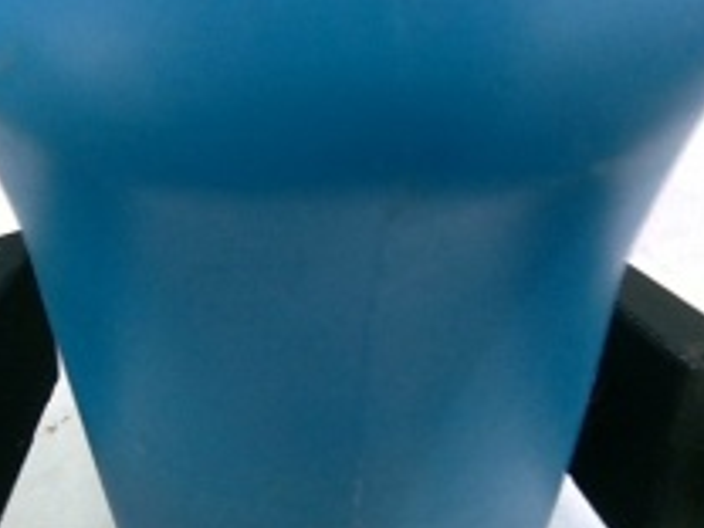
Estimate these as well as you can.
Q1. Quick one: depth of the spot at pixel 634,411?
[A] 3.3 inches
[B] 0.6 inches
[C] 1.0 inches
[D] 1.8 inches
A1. A

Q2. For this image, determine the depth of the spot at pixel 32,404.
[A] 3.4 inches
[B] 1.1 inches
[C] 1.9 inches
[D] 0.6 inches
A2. A

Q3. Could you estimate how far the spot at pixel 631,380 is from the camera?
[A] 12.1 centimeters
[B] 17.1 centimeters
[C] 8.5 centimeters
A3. C

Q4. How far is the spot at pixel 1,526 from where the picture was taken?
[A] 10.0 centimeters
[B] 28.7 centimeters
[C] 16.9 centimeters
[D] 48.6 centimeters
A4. C

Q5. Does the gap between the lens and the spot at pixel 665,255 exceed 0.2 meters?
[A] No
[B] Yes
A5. B

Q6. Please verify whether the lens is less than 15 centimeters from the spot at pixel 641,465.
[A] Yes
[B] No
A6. A

